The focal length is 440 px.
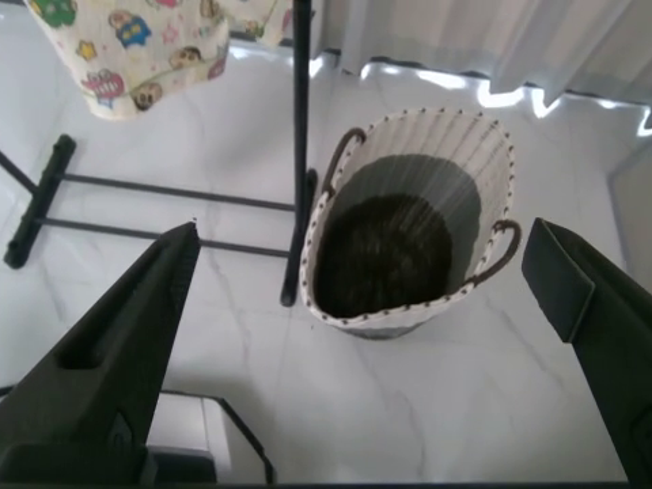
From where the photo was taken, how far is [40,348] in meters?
1.068

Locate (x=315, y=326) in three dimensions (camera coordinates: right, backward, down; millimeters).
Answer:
(-26, -1139, 212)

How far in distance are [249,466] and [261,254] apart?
559 mm

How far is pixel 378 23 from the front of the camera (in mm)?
1317

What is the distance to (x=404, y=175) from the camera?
1.050 m

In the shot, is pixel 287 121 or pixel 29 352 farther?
pixel 287 121

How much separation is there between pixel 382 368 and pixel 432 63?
3.286 ft

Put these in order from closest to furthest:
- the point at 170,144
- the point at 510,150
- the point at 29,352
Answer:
the point at 510,150 → the point at 29,352 → the point at 170,144

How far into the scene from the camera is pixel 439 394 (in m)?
1.094

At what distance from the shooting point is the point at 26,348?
3.514ft

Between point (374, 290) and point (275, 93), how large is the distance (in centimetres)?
72.4

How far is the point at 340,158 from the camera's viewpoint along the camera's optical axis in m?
0.759

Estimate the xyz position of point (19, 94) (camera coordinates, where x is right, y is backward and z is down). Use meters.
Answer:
(-0.956, -1.364, -0.469)

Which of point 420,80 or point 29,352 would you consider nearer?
point 29,352

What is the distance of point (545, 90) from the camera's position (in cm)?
143.3

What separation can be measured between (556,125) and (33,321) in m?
1.642

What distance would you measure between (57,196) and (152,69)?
0.810 m

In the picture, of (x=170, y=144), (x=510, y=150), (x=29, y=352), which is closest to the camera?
(x=510, y=150)

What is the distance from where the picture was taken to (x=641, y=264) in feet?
4.010

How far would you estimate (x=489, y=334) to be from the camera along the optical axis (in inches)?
45.68

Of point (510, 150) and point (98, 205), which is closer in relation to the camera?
point (510, 150)

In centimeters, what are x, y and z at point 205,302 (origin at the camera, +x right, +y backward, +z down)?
(-31.3, -114.8, 15.0)

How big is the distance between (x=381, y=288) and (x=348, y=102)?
25.03 inches
